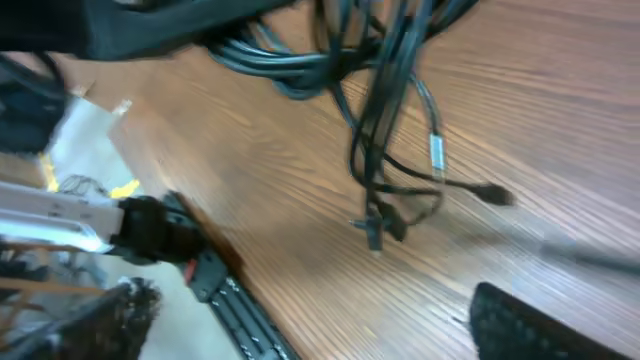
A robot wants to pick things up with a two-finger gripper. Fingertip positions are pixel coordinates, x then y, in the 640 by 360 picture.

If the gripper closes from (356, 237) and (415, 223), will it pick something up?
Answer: Yes

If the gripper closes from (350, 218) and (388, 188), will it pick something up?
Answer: No

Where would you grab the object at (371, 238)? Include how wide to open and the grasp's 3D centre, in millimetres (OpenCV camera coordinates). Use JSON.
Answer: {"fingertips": [[361, 247], [398, 201]], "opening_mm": 77, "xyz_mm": [83, 61, 431]}

